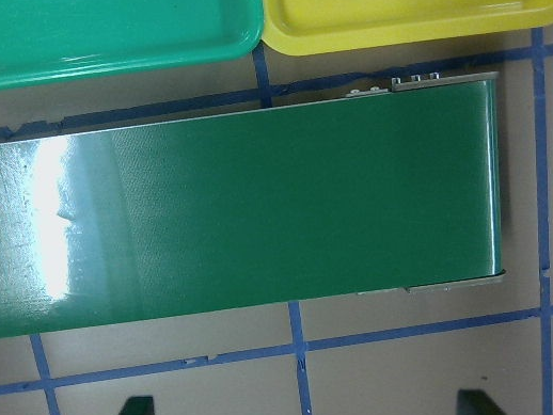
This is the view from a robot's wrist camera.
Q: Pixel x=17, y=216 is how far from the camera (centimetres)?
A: It's about 37.1 centimetres away.
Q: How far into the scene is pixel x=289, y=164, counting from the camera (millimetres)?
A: Maybe 371 millimetres.
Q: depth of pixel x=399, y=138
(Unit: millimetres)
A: Maybe 371 millimetres.
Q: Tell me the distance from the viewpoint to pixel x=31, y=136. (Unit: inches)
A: The camera is 16.9 inches from pixel x=31, y=136.
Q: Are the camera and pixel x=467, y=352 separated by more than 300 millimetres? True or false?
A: True
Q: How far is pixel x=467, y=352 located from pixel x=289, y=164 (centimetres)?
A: Looks like 27.0 centimetres.
